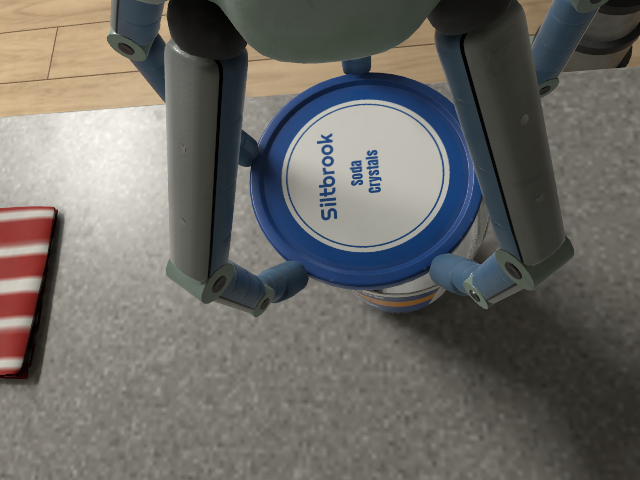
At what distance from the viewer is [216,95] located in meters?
0.09

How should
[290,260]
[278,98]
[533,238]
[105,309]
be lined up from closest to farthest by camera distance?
[533,238]
[290,260]
[105,309]
[278,98]

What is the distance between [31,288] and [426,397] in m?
0.34

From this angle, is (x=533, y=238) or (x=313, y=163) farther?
(x=313, y=163)

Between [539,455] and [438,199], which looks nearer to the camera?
[438,199]

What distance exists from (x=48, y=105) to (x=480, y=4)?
1.90 metres

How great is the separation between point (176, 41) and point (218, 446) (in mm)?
350

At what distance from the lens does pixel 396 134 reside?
23.1 cm

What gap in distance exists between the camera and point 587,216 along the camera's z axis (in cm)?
37.4

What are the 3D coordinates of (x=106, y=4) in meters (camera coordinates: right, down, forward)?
(-0.769, -0.848, 1.740)

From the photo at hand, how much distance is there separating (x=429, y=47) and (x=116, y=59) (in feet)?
3.45

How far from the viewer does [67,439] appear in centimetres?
39.4

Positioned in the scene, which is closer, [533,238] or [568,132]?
[533,238]

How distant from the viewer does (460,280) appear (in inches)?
7.16

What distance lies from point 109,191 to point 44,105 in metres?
1.48

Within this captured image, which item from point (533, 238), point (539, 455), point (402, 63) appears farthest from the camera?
point (402, 63)

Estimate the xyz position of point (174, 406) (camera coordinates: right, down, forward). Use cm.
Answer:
(-11.6, 13.3, 38.7)

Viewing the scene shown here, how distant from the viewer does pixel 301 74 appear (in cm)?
152.3

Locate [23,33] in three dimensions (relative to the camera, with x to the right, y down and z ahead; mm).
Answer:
(-1085, -756, 1769)

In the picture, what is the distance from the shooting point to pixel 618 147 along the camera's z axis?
384 millimetres

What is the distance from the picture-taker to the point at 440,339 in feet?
1.20

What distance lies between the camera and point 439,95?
0.763ft

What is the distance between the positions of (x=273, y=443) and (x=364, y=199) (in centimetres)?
23.2
